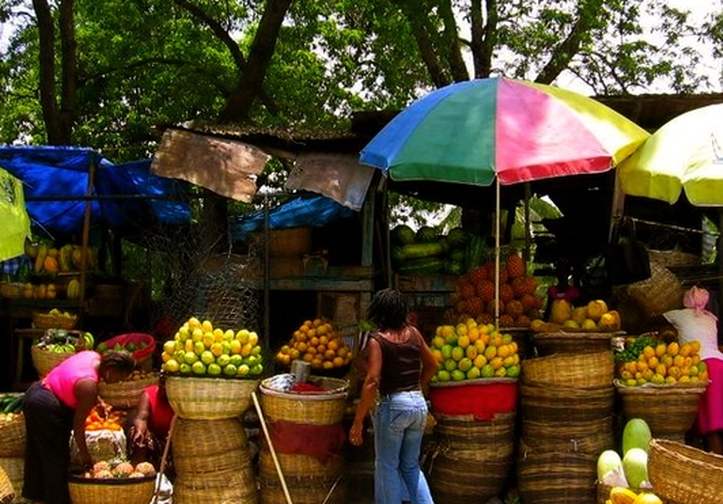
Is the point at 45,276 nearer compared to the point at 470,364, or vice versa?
the point at 470,364

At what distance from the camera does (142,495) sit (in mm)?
8115

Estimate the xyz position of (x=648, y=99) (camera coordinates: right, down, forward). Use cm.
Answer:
(295, -156, 1109)

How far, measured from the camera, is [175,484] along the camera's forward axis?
27.5ft

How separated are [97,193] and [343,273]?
12.2 ft

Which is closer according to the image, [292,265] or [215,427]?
[215,427]

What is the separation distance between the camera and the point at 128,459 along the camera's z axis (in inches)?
346

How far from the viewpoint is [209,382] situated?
8.18 m

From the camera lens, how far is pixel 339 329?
1109cm

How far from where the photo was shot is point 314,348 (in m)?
9.16

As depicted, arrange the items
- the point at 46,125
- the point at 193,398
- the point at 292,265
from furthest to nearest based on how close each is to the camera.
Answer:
1. the point at 46,125
2. the point at 292,265
3. the point at 193,398

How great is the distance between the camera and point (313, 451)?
327 inches

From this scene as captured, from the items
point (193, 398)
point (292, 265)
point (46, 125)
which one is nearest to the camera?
point (193, 398)

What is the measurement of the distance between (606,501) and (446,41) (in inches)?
354

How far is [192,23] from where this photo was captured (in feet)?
62.8

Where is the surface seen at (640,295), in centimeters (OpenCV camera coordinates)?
(250, 39, 972)

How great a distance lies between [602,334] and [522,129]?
171 cm

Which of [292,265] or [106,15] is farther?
[106,15]

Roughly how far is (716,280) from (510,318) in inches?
155

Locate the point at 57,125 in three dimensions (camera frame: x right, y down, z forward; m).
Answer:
(-4.73, -1.97, 16.62)

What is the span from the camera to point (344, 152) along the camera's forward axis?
11297 millimetres

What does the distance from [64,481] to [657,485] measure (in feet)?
14.5

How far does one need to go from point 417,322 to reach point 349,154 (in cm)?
200
